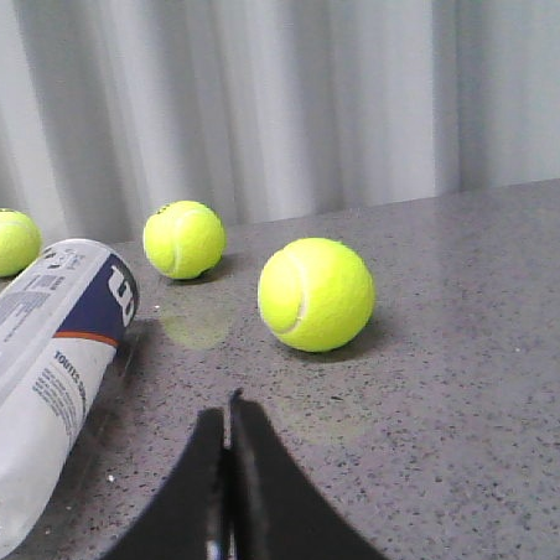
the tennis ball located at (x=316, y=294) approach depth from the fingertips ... 21.1 cm
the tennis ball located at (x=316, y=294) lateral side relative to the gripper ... Right
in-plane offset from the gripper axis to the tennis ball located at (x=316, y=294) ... Right: 4.8 cm, down: 5.1 cm
